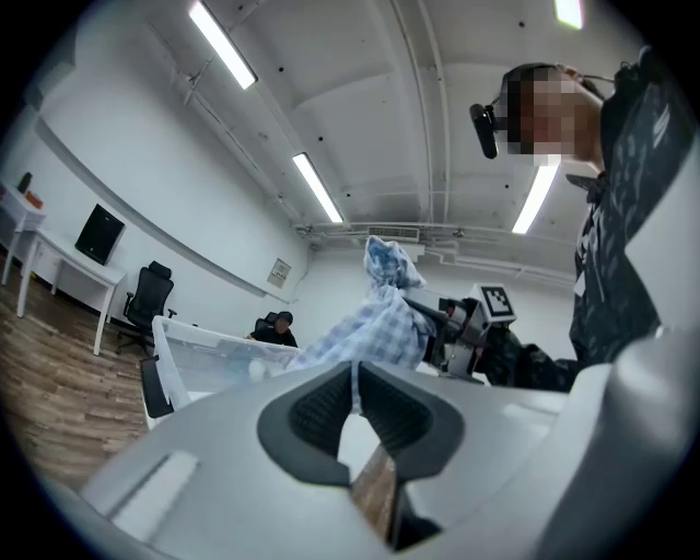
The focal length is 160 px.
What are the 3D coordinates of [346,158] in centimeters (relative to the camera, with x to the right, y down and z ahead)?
(-10.6, -177.3, 211.5)

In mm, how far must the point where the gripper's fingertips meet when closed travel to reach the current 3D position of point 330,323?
3223

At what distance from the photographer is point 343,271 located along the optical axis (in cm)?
364.2

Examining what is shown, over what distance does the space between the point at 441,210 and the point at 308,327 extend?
3.344 metres

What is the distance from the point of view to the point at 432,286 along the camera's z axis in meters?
2.882

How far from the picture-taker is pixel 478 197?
208.3cm

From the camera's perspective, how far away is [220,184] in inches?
77.92

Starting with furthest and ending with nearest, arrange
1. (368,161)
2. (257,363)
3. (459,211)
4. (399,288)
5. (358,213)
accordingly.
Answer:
(358,213) → (459,211) → (368,161) → (257,363) → (399,288)

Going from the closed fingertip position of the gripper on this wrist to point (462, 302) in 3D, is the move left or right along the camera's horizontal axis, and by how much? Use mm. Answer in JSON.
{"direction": "right", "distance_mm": 144}

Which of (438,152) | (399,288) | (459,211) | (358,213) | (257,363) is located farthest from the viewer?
(358,213)

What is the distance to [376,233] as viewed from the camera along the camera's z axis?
2.737 meters

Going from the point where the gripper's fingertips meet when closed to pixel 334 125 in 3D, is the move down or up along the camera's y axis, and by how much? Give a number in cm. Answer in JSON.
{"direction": "up", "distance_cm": 203.4}

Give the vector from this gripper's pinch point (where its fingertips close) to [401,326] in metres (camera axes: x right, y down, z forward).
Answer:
(0.050, 0.005, 0.079)

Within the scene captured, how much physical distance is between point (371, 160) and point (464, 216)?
186.7 centimetres

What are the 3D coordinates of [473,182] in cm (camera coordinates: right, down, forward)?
(175.1, -141.2, 190.3)

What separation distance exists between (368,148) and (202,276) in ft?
10.141

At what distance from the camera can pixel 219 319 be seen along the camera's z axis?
2.351 meters

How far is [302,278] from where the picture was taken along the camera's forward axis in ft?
12.863

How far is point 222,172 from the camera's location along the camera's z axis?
1.947 meters

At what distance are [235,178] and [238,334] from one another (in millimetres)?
2798

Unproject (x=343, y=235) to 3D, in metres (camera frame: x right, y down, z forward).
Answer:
(-0.195, -0.891, 3.372)

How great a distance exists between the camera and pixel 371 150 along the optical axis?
191.1 cm

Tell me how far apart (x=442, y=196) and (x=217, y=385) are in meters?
3.107

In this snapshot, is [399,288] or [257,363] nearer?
[399,288]

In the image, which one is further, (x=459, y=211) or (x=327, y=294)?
(x=327, y=294)

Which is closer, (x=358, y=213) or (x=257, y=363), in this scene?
(x=257, y=363)

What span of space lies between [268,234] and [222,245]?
92.6 centimetres
